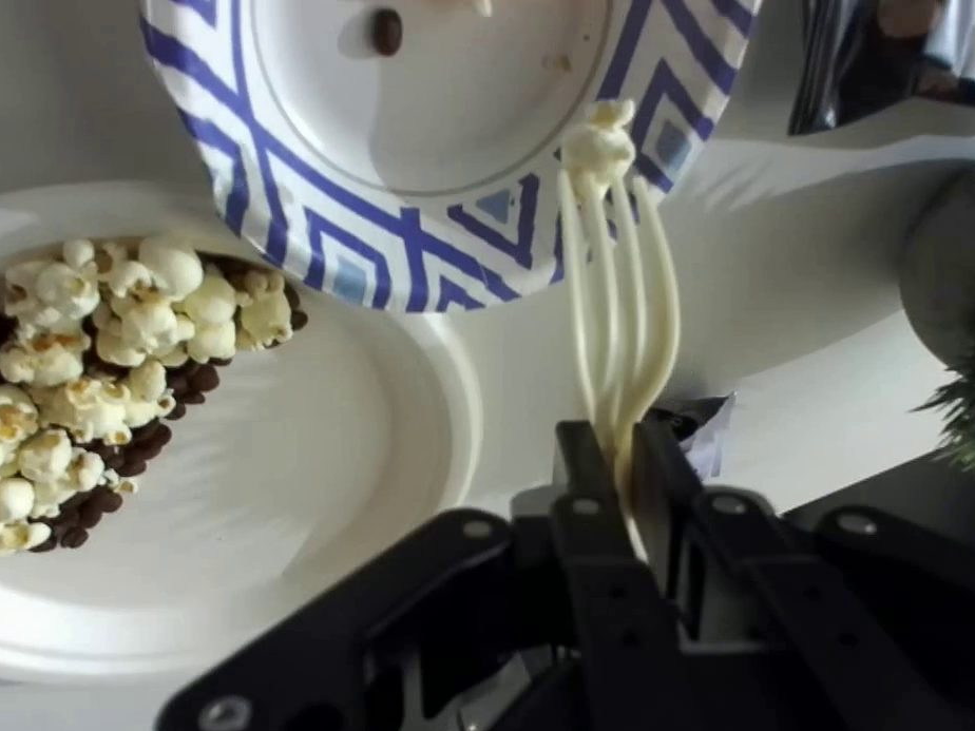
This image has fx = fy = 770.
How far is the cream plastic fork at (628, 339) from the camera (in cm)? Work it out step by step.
True size ≈ 2.3 cm
Edge pixels: (575, 346), (678, 334)
Apparent size = √((678 - 575)² + (346 - 334)²) = 104 px
Distance = focal length · true size / apparent size = 770 · 2.3 / 104 = 17.0 cm
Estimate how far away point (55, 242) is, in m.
0.201
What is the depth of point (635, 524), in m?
0.162
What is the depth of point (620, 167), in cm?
17.8
